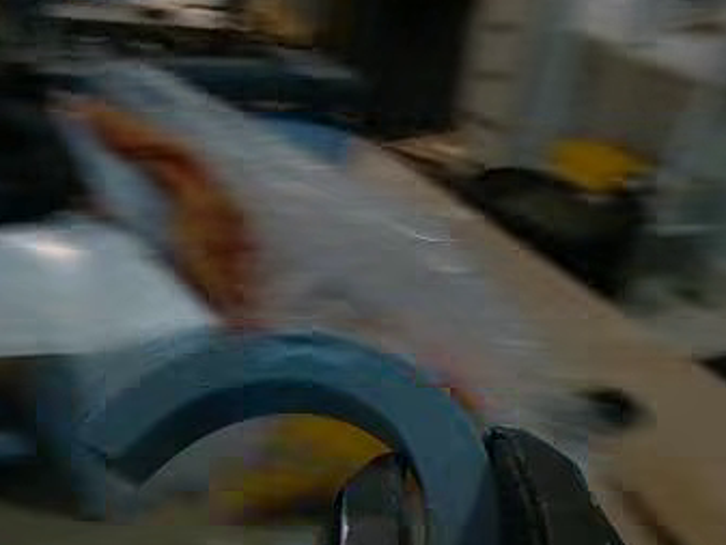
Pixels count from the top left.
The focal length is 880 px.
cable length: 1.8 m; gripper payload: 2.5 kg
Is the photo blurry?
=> Yes, much of it is smeared by motion.
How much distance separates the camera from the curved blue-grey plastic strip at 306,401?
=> around 0.102 meters
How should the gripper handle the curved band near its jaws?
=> Grip it gently but firmly so that it doesn't bend out of shape or slip.
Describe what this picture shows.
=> A blurry view of a cluttered surface with a curved blue-grey band by dark gripper jaws, a shiny clear or greyish wrapping with orange-brown patches, and a white object on the left.
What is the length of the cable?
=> 1.8 m
